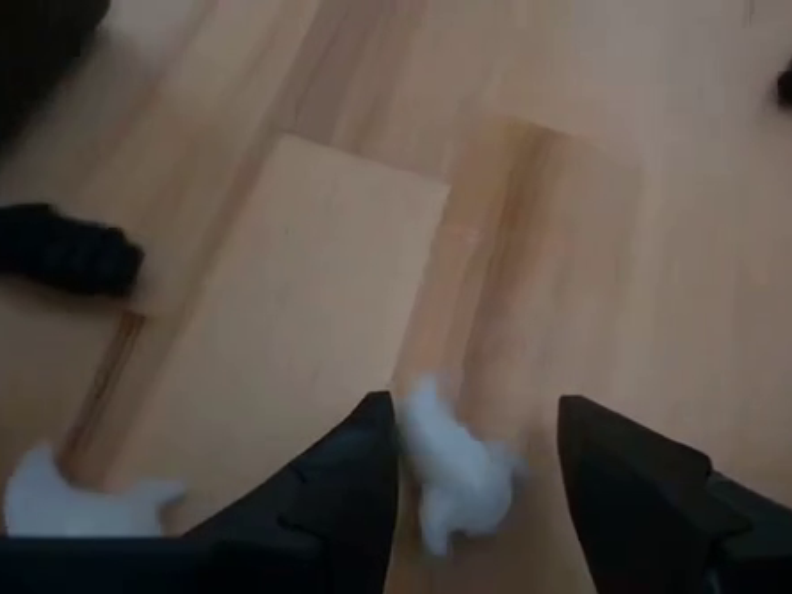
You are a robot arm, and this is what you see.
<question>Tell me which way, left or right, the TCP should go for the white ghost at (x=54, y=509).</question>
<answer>left</answer>
